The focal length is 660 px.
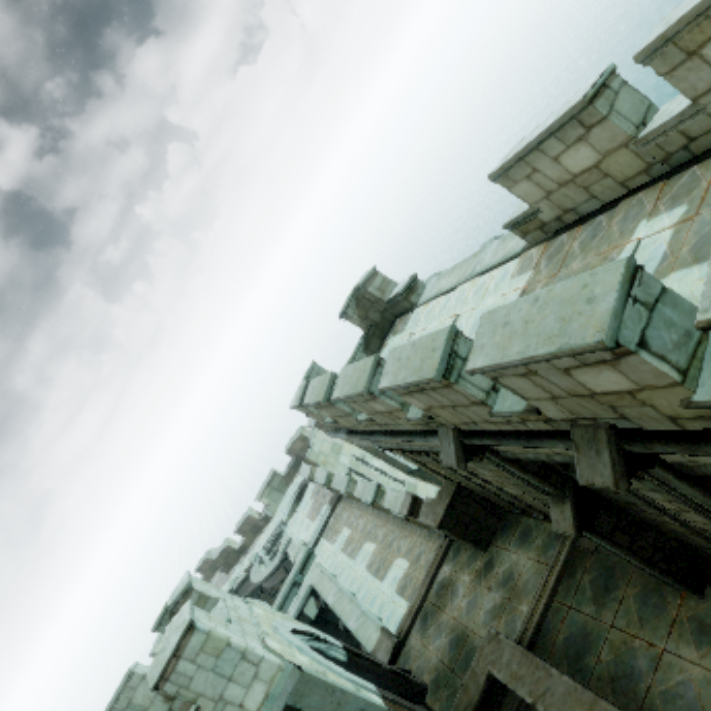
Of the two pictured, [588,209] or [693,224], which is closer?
[693,224]

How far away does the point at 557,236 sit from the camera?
9.88m

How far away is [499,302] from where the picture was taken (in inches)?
418

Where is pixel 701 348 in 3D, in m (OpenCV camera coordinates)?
(2.40, -0.04, 4.43)

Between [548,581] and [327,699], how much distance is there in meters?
5.02

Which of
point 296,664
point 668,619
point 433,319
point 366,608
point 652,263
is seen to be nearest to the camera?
point 652,263

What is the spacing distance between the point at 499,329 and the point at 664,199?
3092 mm

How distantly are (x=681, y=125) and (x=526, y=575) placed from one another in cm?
1032

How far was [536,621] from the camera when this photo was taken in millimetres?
12959

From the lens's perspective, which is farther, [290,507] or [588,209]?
[290,507]

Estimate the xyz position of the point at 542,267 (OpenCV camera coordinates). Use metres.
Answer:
(2.82, -1.29, 9.76)

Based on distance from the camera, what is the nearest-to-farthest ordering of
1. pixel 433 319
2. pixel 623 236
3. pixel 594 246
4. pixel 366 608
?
pixel 623 236 < pixel 594 246 < pixel 433 319 < pixel 366 608

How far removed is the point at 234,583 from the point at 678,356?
135 feet

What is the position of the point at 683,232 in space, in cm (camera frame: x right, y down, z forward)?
(340, -126, 670)

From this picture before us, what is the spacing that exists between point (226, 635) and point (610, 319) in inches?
378

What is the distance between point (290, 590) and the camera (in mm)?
30127

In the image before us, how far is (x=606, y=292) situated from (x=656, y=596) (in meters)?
8.36

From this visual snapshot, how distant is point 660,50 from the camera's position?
6.25 meters

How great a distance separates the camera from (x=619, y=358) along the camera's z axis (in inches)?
175

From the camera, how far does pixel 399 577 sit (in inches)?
820

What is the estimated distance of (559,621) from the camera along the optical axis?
12547 millimetres

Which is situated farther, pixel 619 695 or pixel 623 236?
pixel 619 695

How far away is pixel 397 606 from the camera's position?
1984 centimetres
